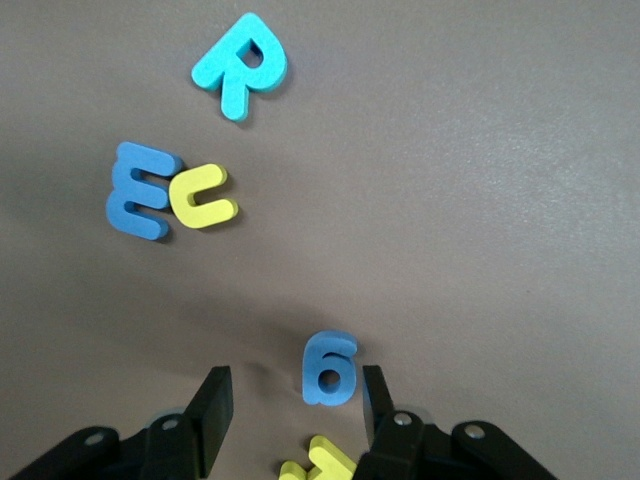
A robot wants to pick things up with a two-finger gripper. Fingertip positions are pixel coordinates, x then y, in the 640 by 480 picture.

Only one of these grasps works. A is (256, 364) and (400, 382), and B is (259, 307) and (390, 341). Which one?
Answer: A

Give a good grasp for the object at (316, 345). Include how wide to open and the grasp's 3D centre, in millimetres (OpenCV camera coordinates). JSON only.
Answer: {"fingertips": [[279, 364], [378, 367]], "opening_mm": 44, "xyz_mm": [3, 55, 172]}

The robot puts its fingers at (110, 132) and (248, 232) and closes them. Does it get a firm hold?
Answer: Yes

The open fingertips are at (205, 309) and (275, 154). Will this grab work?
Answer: No

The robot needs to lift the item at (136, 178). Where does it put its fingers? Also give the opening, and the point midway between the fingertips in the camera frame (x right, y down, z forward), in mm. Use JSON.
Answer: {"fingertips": [[104, 234], [237, 152]], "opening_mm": 68, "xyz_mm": [-64, -20, 161]}

